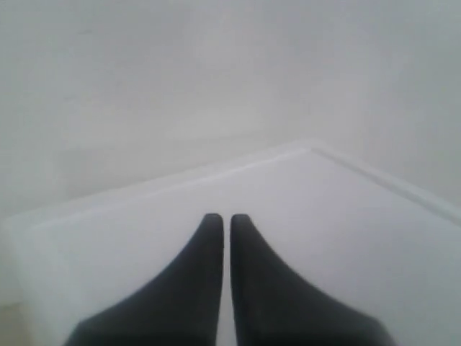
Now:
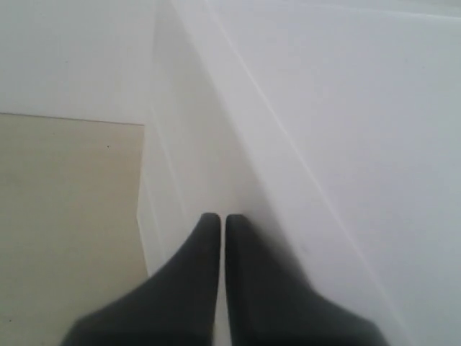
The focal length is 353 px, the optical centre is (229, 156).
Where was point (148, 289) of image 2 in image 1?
on the gripper
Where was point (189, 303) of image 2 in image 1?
on the gripper
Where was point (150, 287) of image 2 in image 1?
on the gripper
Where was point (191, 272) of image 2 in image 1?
on the gripper
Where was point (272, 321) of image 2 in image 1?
on the gripper
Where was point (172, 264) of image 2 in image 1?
on the gripper
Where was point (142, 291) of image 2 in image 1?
on the gripper
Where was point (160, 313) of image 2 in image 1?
on the gripper
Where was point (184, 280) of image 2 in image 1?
on the gripper
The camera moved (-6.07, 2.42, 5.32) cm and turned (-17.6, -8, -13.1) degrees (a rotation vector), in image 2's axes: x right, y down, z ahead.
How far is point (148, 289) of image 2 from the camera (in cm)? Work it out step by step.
Match in image 1: it moves with the camera, so can't triangulate
Depth ≈ 7.0 cm
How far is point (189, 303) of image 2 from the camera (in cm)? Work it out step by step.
Match in image 1: it moves with the camera, so can't triangulate
Depth ≈ 6.4 cm
